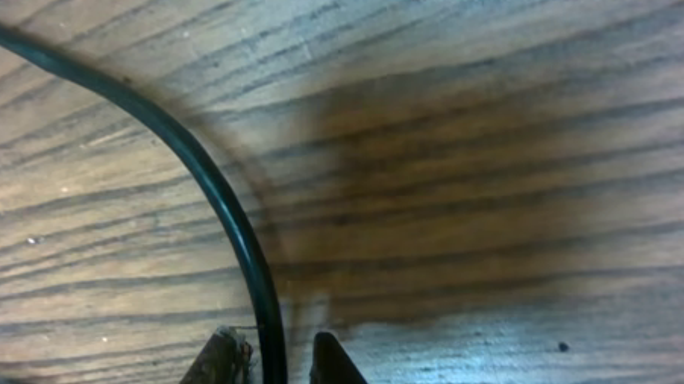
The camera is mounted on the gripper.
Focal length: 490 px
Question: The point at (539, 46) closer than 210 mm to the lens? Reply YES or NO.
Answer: YES

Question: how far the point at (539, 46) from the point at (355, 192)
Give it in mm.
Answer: roughly 43 mm

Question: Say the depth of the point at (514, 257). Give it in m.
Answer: roughly 0.101 m

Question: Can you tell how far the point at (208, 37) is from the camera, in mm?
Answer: roughly 100 mm

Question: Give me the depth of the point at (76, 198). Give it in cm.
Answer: roughly 11.3 cm

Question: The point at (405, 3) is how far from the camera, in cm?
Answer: roughly 9.3 cm

